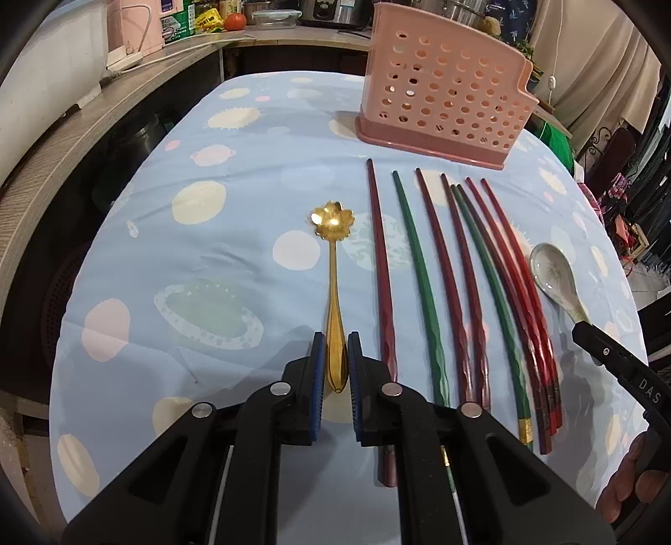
Between point x=355, y=185 and point x=162, y=224, the one that lies farther from the camera is point x=355, y=185.
Measured from the camera, the farther of point x=142, y=167 and point x=136, y=284 is point x=142, y=167.
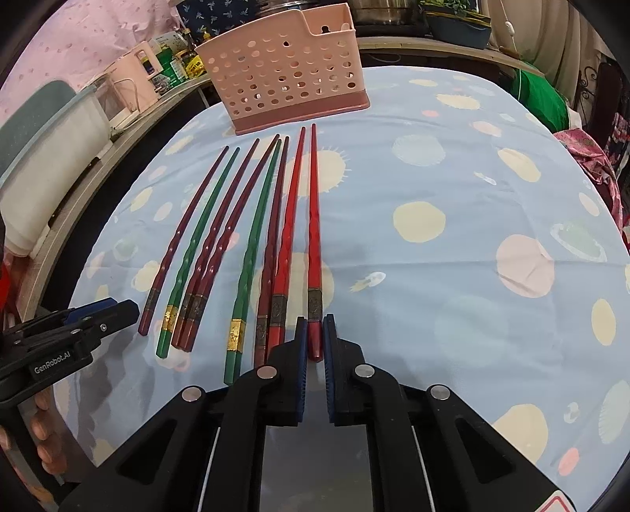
Between point x=234, y=324 and point x=231, y=432, the one that lies farther from the camera is point x=234, y=324.
Measured from the camera, the farther of point x=385, y=249 and point x=186, y=241 is point x=186, y=241.
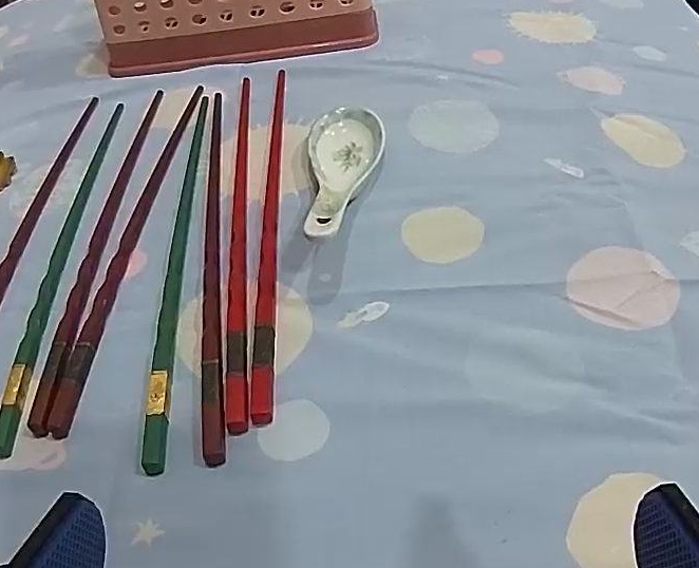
Between point x=442, y=195 and point x=163, y=481, the one that lies farther from the camera is point x=442, y=195.
Measured from the camera, the farther of point x=464, y=316 and point x=521, y=159 is point x=521, y=159.
